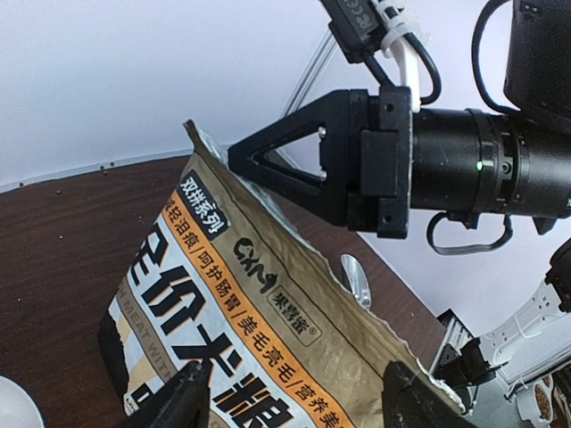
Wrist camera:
Input: closer to camera: point 181,407 or point 445,58?
Output: point 181,407
Input: quick q: point 68,180 under 30 centimeters from the cam? Write 1 for yes and 0 for no.
Output: 0
Input: How far is point 279,171 from where the picture was taken? [centimetres]
Output: 17
Input: Which is the more faraway one, point 380,339 or point 197,216?
Output: point 197,216
Input: How far back from the lens is point 443,351? [centimetres]
Output: 58
